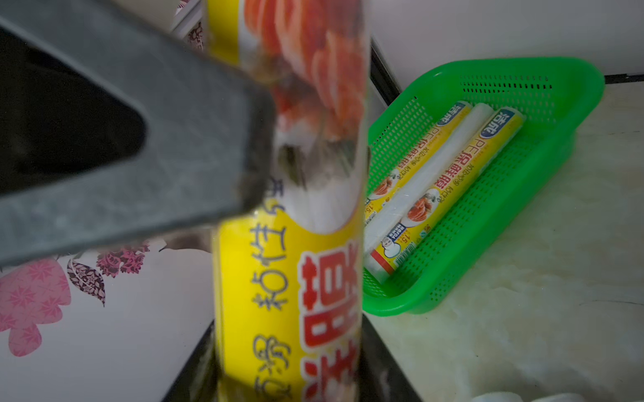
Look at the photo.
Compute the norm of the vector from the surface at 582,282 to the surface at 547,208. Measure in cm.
8.8
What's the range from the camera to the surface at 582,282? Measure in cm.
32.2
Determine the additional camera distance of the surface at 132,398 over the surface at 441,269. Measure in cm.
23.1
